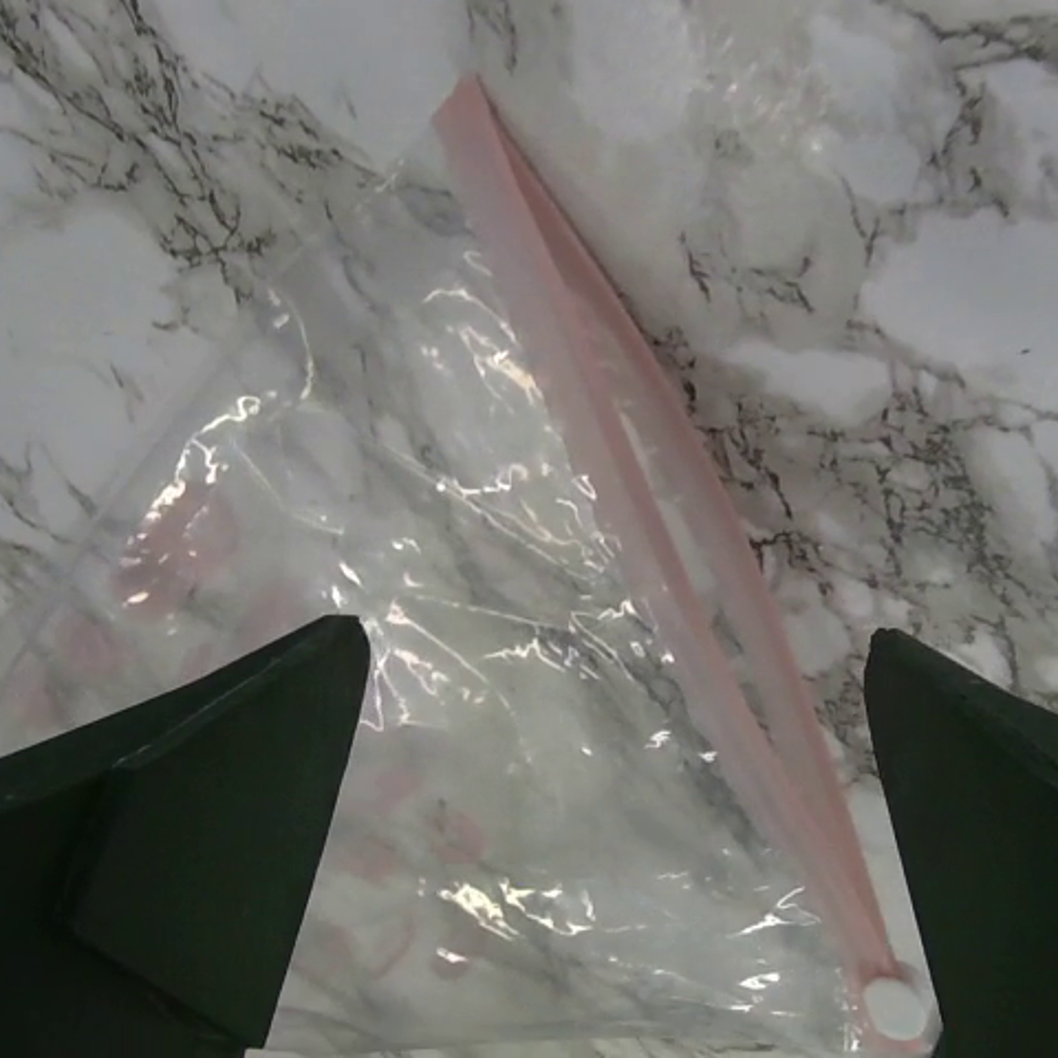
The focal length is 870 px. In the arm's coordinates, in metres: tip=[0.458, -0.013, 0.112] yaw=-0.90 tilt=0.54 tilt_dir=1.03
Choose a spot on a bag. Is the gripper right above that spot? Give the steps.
Bag: pixel (441, 508)
Spot straight below the gripper: (692, 490)
Offset right in the image ~ -0.075 m
Offset up in the image ~ -0.011 m
Image right, in the arm's axes = (cos(yaw), sin(yaw)) = (cos(-0.90), sin(-0.90)) = (0.622, -0.783)
Image up, in the arm's axes = (-sin(yaw), cos(yaw)) = (0.783, 0.622)
Move = offset right * image right + offset up * image up = -0.075 * (0.622, -0.783) + (-0.011) * (0.783, 0.622) = (-0.055, 0.052) m
Target = tip + move = (0.458, -0.013) + (-0.055, 0.052) = (0.403, 0.039) m
Distance to move = sqrt((-0.055)**2 + 0.052**2) = 0.076 m
Lined up (within 0.02 m)? 0.076 >= 0.02, so no
